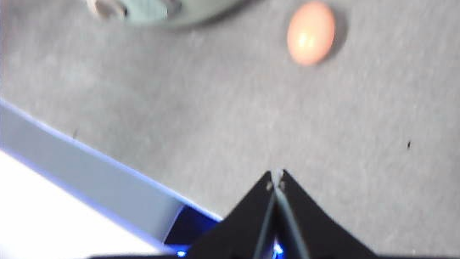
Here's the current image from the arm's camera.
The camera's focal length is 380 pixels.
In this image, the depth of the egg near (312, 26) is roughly 13.4 in.
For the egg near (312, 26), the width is 1.6 in.
